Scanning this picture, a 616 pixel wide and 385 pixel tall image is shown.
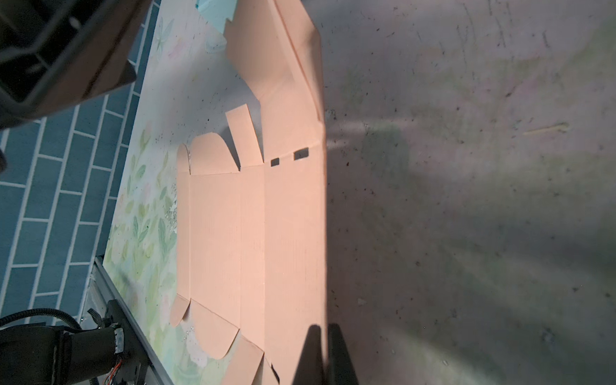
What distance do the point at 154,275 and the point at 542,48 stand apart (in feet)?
1.56

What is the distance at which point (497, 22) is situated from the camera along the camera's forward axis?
0.13m

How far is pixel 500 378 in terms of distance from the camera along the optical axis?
0.10 m

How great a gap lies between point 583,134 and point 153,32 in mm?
836

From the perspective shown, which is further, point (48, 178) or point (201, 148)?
point (48, 178)

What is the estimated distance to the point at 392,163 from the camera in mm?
156

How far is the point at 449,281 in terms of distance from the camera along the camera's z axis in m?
0.12

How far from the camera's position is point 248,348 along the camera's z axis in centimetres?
19.7

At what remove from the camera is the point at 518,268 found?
107 mm

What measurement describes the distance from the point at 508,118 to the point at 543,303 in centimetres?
8.6

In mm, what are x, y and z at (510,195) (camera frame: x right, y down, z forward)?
(102, 1, 113)

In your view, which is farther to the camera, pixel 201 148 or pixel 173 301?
pixel 173 301

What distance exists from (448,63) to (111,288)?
2.141 ft

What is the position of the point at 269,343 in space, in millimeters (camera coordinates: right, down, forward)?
(-26, 95, 158)

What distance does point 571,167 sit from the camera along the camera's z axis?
10.1 cm

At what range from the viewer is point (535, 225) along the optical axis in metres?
0.10

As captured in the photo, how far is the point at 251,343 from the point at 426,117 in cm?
20.6

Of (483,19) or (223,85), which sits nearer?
(483,19)

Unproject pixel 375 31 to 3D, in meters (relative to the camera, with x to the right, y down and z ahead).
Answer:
(0.053, -0.115, 0.183)

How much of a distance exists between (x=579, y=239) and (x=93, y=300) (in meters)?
0.80

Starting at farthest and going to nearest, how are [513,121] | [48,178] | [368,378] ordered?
[48,178] → [368,378] → [513,121]

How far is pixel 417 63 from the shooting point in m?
0.16

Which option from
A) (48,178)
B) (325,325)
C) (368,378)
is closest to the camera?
(325,325)
